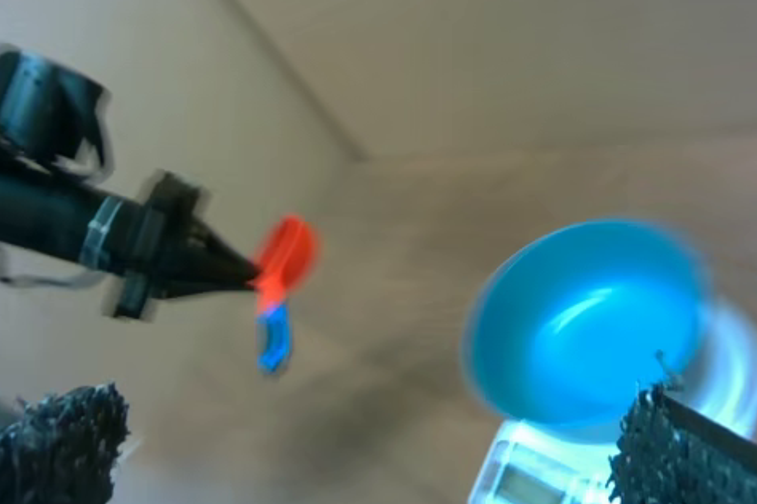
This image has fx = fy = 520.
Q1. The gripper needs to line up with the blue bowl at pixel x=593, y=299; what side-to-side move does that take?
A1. Roughly 17.4 centimeters right.

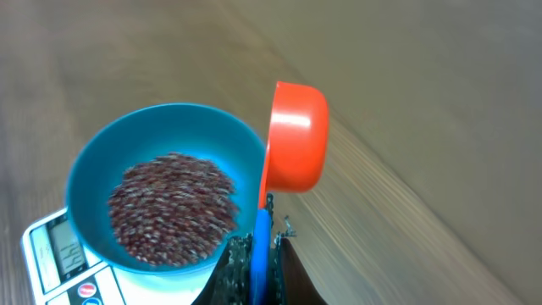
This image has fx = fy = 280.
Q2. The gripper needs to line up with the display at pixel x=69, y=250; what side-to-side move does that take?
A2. Roughly 19.3 centimeters left.

